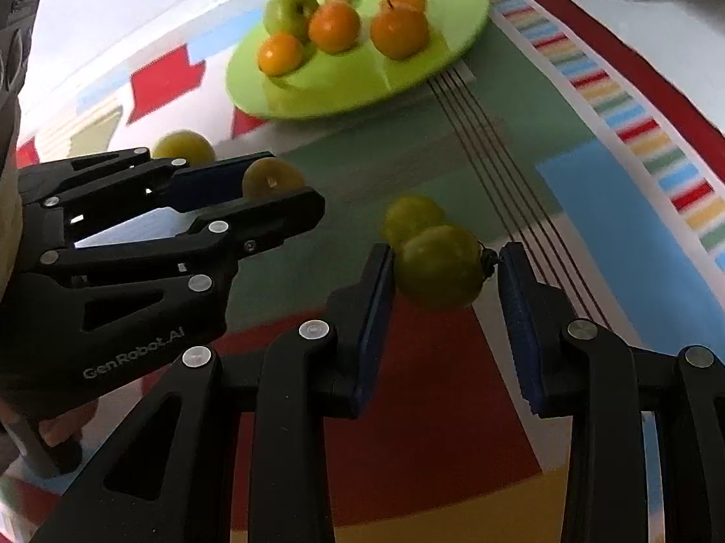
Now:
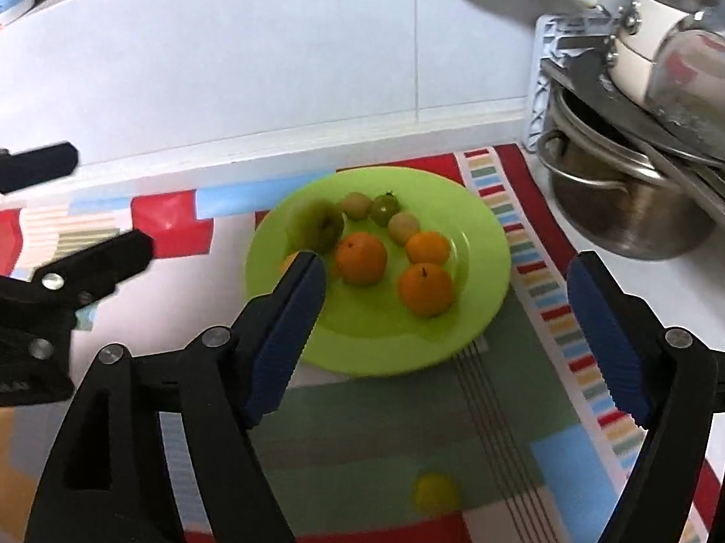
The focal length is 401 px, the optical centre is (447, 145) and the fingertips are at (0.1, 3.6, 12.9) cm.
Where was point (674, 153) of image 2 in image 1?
out of view
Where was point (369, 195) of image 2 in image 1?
out of view
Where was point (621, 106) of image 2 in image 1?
out of view
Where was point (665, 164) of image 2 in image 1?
out of view
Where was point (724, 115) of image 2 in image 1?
out of view
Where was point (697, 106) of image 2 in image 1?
out of view
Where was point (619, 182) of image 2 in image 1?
out of view
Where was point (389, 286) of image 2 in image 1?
[364, 44]
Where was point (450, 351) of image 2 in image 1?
[425, 72]
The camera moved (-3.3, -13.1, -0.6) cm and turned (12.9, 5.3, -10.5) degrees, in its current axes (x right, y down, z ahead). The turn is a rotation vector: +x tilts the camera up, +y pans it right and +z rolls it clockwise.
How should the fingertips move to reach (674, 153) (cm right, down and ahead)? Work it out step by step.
Same point in image 1: out of view, so can't triangulate
Depth by eye ≈ 24.6 cm
Right of the camera ≈ 15.8 cm
Down from the camera ≈ 0.6 cm
Offset = (right, down, depth) - fingertips = (15.8, 0.6, 24.6) - (0.1, 3.6, 12.9) = (15.7, -3.0, 11.7) cm
Between the fingers? no
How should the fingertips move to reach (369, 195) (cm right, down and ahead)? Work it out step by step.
Same point in image 1: out of view, so can't triangulate
Depth by eye ≈ 38.0 cm
Right of the camera ≈ -7.5 cm
Down from the camera ≈ 4.9 cm
Offset = (right, down, depth) - fingertips = (-7.5, 4.9, 38.0) - (0.1, 3.6, 12.9) = (-7.6, 1.3, 25.1) cm
Between the fingers? no
